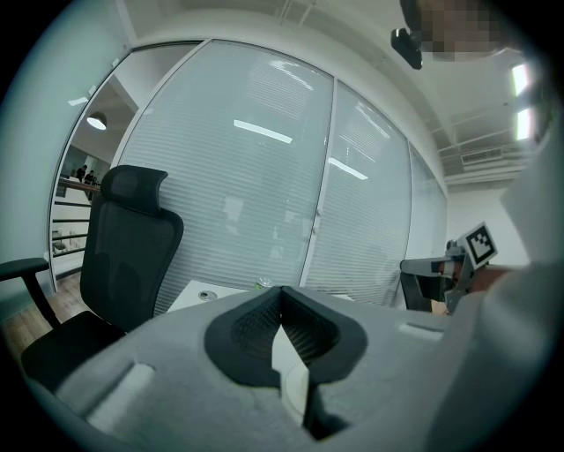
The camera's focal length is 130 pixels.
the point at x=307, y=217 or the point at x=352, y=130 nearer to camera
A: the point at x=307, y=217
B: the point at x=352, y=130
A
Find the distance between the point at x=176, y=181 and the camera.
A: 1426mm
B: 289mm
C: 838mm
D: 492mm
D
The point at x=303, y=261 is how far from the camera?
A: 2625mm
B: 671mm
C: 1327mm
B
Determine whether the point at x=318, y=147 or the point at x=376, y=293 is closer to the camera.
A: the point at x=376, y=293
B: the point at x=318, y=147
B
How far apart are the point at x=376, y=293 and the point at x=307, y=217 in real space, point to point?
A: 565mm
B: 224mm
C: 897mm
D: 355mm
C
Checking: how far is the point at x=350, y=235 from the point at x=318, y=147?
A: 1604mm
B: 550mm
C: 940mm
B
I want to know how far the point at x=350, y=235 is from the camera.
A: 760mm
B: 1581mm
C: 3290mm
A
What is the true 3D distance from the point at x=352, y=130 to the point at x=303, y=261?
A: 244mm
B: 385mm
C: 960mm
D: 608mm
C
